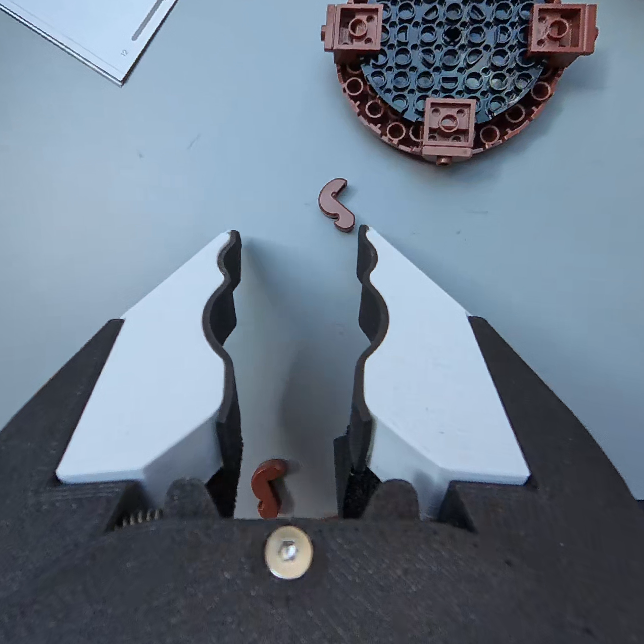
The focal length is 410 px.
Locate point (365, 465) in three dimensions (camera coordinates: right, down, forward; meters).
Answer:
(0.008, 0.026, 0.082)

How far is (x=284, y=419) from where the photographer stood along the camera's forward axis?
162mm

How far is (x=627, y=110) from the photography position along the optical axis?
14.5cm

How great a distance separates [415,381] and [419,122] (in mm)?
98

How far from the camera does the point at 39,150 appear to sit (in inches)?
6.20

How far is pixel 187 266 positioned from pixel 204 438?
0.175 feet

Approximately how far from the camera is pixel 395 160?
0.496 feet

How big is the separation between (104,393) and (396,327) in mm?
60

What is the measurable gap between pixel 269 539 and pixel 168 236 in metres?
0.132

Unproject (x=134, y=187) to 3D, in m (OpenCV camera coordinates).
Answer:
(-0.077, -0.056, 0.157)

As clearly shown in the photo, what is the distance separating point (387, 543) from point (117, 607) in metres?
0.032

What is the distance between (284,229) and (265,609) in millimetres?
127

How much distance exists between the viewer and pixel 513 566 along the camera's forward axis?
2.15 inches

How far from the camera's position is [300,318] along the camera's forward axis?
0.159 metres

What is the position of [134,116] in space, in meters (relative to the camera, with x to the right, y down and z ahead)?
(-0.078, -0.085, 0.154)

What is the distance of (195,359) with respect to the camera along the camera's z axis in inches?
3.26

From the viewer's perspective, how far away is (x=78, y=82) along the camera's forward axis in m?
0.154

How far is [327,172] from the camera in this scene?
0.153 m
